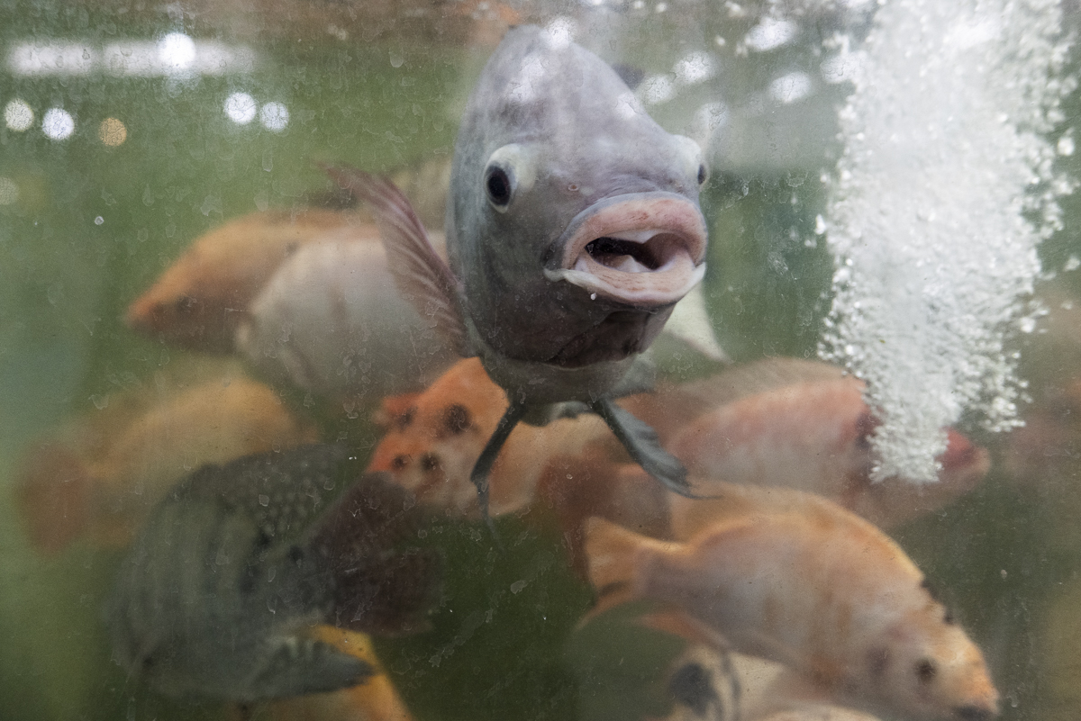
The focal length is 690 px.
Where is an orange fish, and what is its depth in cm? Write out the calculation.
Location: (817, 449)
Edge pixels: (685, 426), (979, 480)
Apparent size = √((979 - 685)² + (480 - 426)²) = 299 px
Real size ≈ 15.6 cm
Distance = focal length × real size / apparent size = 690 × 15.6 / 299 = 36.0 cm
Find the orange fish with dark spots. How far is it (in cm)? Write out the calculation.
Location: (460, 438)
Edge pixels: (383, 438), (604, 437)
Apparent size = √((604 - 383)² + (438 - 437)²) = 221 px
Real size ≈ 9.8 cm
Distance = focal length × real size / apparent size = 690 × 9.8 / 221 = 30.6 cm
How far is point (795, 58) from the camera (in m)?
0.342
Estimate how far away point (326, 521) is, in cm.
29.3
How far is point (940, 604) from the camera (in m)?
0.361
